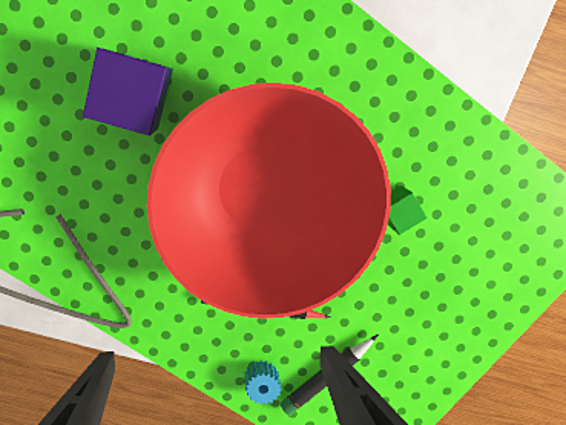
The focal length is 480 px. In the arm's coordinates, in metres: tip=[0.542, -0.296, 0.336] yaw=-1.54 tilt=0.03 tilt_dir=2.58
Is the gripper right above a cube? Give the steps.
Cube: pixel (126, 91)
Spot straight below the gripper: (218, 183)
Error right in the image ≈ -0.061 m
Error up in the image ≈ 0.075 m
Image right, in the arm's axes = (cos(yaw), sin(yaw)) = (cos(-1.54), sin(-1.54)) = (0.031, -1.000)
Image up, in the arm's axes = (-sin(yaw), cos(yaw)) = (1.000, 0.031)
Move = error right × image right + error up × image up = -0.061 × (0.031, -1.000) + 0.075 × (1.000, 0.031) = (0.073, 0.063) m
Target = tip + move = (0.542, -0.296) + (0.073, 0.063) = (0.615, -0.233) m
Distance to move = √(0.073² + 0.063²) = 0.096 m
Lined up (within 0.02 m)? 0.096 ≥ 0.02, so no
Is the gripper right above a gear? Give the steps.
Gear: pixel (263, 382)
Spot straight below the gripper: (218, 183)
Error right in the image ≈ 0.036 m
Error up in the image ≈ -0.173 m
Image right, in the arm's axes = (cos(yaw), sin(yaw)) = (cos(-1.54), sin(-1.54)) = (0.031, -1.000)
Image up, in the arm's axes = (-sin(yaw), cos(yaw)) = (1.000, 0.031)
Move = error right × image right + error up × image up = 0.036 × (0.031, -1.000) + (-0.173) × (1.000, 0.031) = (-0.172, -0.041) m
Target = tip + move = (0.542, -0.296) + (-0.172, -0.041) = (0.370, -0.337) m
Distance to move = √((-0.172)² + (-0.041)²) = 0.177 m
Lined up (within 0.02 m)? 0.177 ≥ 0.02, so no
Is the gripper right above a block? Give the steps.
Block: pixel (404, 210)
Spot straight below the gripper: (218, 183)
Error right in the image ≈ 0.143 m
Error up in the image ≈ -0.019 m
Image right, in the arm's axes = (cos(yaw), sin(yaw)) = (cos(-1.54), sin(-1.54)) = (0.031, -1.000)
Image up, in the arm's axes = (-sin(yaw), cos(yaw)) = (1.000, 0.031)
Move = error right × image right + error up × image up = 0.143 × (0.031, -1.000) + (-0.019) × (1.000, 0.031) = (-0.015, -0.144) m
Target = tip + move = (0.542, -0.296) + (-0.015, -0.144) = (0.527, -0.440) m
Distance to move = √((-0.015)² + (-0.144)²) = 0.145 m
Lined up (within 0.02 m)? 0.145 ≥ 0.02, so no
